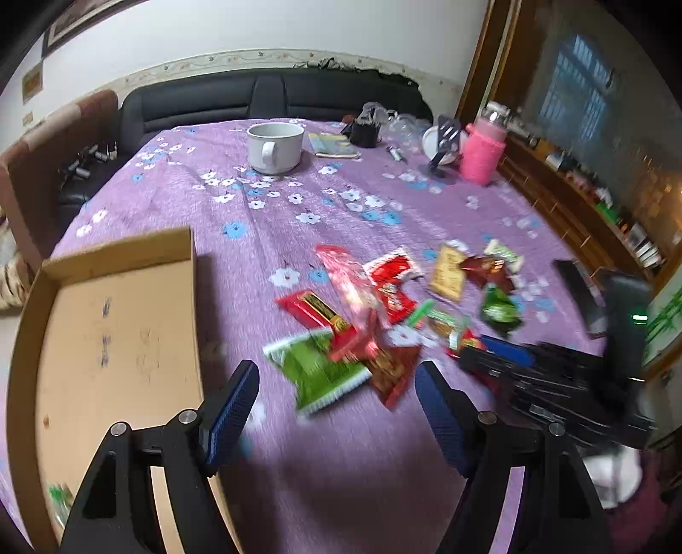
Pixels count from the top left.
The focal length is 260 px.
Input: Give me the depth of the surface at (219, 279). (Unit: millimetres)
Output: 222 millimetres
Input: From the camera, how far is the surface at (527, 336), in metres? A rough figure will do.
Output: 0.24 metres
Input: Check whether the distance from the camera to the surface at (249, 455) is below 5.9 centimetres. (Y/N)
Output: N
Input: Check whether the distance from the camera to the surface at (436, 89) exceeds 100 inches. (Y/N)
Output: N
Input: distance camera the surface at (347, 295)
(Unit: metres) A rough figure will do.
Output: 0.22 metres
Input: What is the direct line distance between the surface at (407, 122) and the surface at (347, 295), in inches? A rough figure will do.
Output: 18 inches
